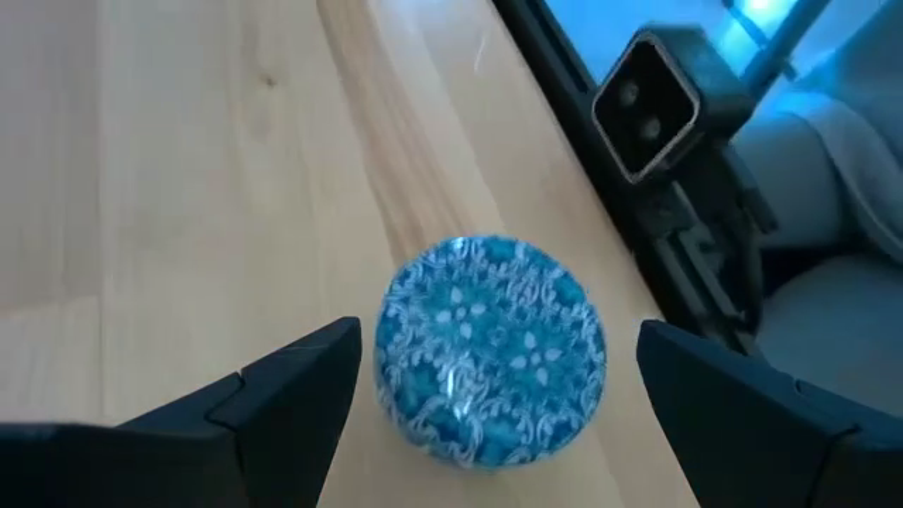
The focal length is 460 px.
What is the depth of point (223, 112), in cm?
18.5
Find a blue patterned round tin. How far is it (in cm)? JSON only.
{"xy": [491, 346], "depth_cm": 11.1}
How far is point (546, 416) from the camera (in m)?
0.107
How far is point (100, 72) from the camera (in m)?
0.184
